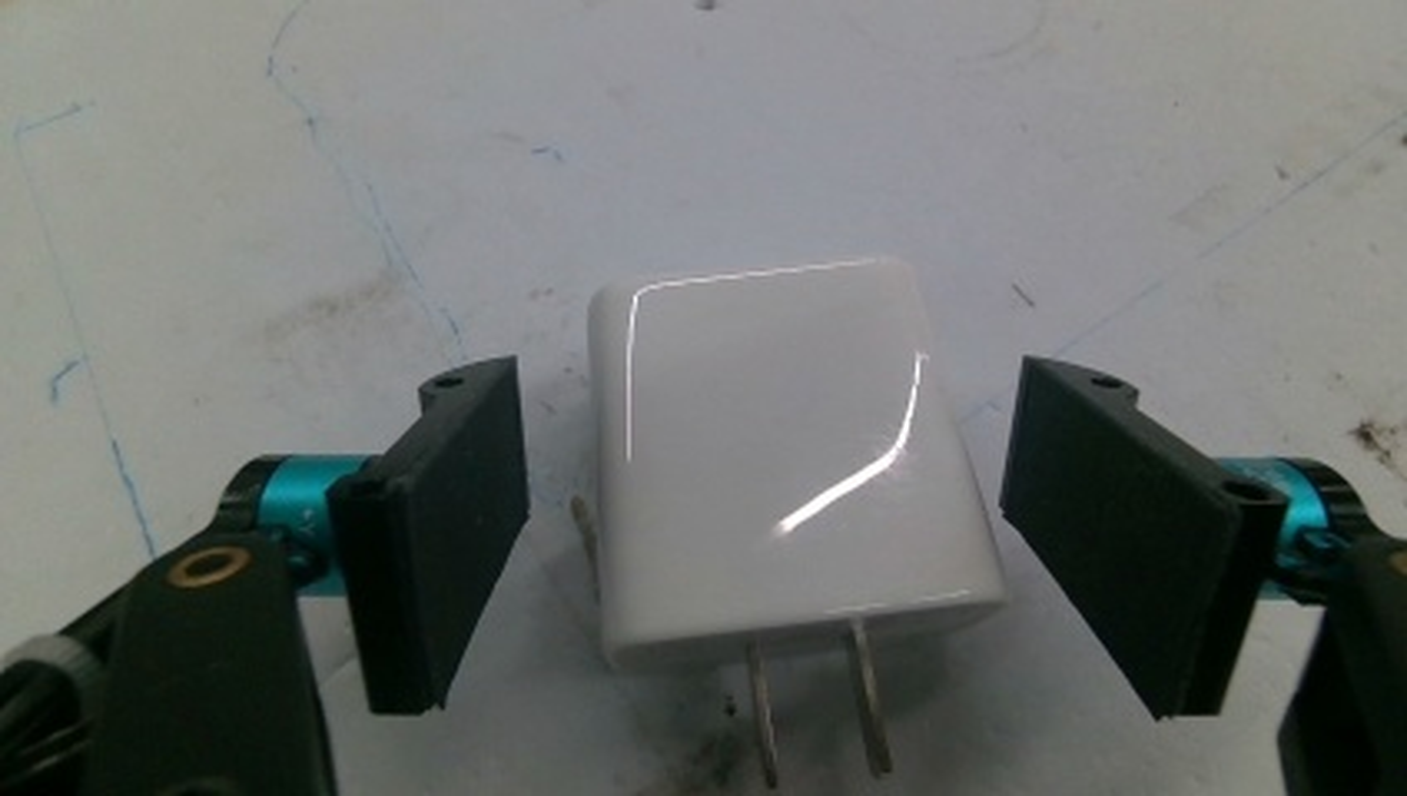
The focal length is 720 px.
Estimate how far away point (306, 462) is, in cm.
7.6
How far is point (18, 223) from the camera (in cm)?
14.1
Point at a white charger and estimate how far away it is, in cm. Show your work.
Position in the image: (798, 535)
Edge pixels: (599, 539), (979, 507)
Size in the image = √((979 - 599)² + (539 - 507)²) = 381 px
Real size ≈ 4.8 cm
Depth = focal length × real size / size in the image = 720 × 4.8 / 381 = 9.1 cm
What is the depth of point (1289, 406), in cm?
12.0
